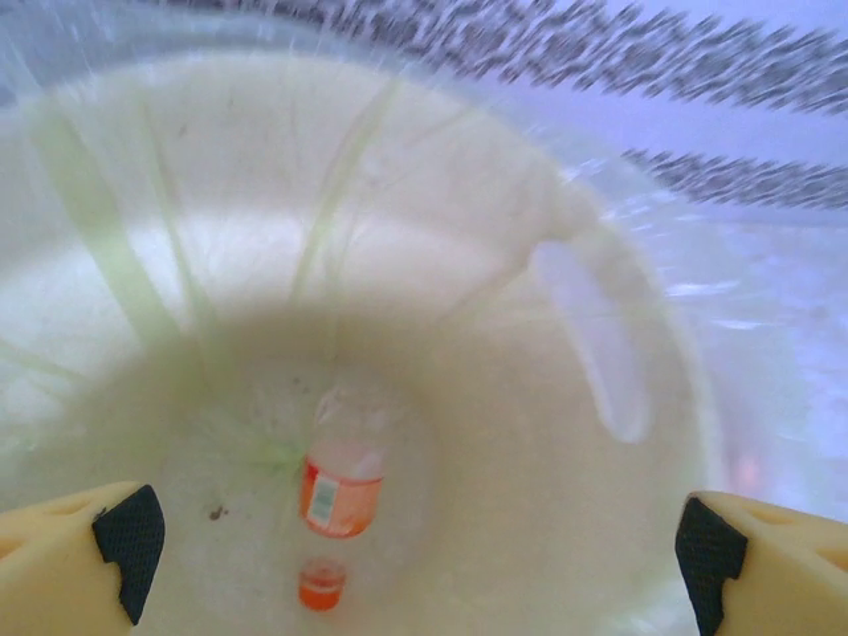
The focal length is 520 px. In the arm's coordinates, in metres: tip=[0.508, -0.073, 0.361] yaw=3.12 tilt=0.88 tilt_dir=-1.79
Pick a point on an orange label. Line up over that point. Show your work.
Orange label: at (341, 492)
Going straight down, the gripper lands at: (318, 534)
Offset right in the picture ≈ 0.013 m
Offset up in the picture ≈ 0.030 m
Picture right, in the arm's axes = (cos(yaw), sin(yaw)) = (cos(3.12), sin(3.12)) = (-1.000, 0.022)
Picture up, in the arm's axes = (-sin(yaw), cos(yaw)) = (-0.022, -1.000)
Move = offset right × picture right + offset up × picture up = 0.013 × (-1.000, 0.022) + 0.030 × (-0.022, -1.000) = (-0.014, -0.030) m
New position = tip + move = (0.508, -0.073) + (-0.014, -0.030) = (0.494, -0.103) m
Distance to move = √((-0.014)² + (-0.030)²) = 0.033 m
Lined up already (within 0.02 m)? 0.033 ≥ 0.02, so no
